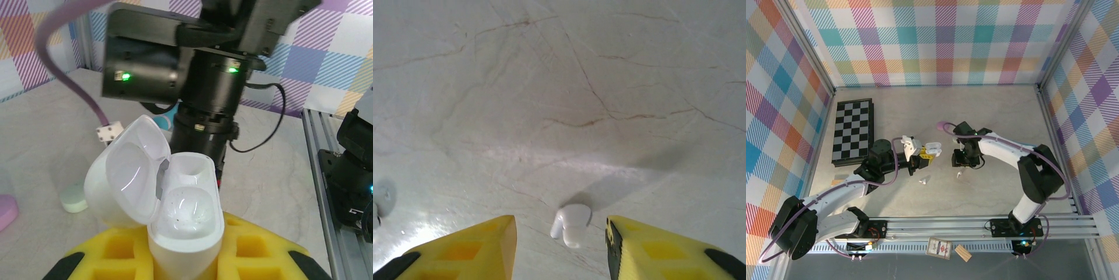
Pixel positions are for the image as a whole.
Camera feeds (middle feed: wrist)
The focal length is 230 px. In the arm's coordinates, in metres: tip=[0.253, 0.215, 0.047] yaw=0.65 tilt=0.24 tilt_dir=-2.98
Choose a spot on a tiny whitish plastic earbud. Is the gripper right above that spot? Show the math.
Tiny whitish plastic earbud: pixel (571, 224)
Going straight down, the gripper lands at: (574, 182)
Gap right in the image ≈ 0.000 m
Gap up in the image ≈ -0.021 m
Image right, in the arm's axes = (cos(yaw), sin(yaw)) = (cos(0.65), sin(0.65)) = (0.796, 0.605)
Image up, in the arm's axes = (-sin(yaw), cos(yaw)) = (-0.605, 0.796)
Move = gap right · image right + gap up · image up = 0.000 · (0.796, 0.605) + (-0.021) · (-0.605, 0.796) = (0.013, -0.017) m
Goal = tip + move = (0.253, 0.215) + (0.013, -0.017) = (0.266, 0.198) m
Length of the move = √(0.013² + (-0.017)²) = 0.021 m
Lined up (within 0.02 m)? 0.021 ≥ 0.02, so no
